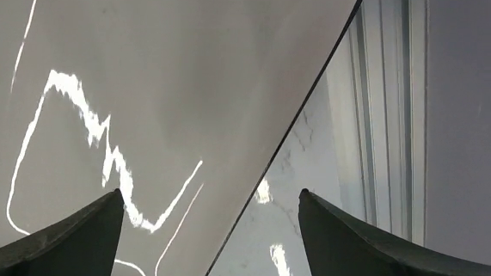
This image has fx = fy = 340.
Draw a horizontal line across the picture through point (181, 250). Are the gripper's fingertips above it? yep
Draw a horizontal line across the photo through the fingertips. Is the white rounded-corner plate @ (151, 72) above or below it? above
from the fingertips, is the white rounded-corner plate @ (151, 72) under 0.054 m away nope
